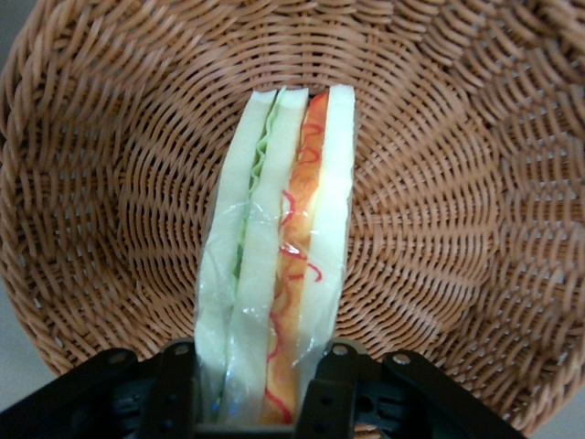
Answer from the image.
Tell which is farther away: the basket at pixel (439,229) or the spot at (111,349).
The basket at pixel (439,229).
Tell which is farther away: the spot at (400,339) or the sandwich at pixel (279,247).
The spot at (400,339).
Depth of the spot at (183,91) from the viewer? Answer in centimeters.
About 18.0 cm.
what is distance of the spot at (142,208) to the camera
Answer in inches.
About 8.0 in.
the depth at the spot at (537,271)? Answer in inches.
About 6.9 in.
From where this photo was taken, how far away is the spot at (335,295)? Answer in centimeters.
About 11.7 cm.
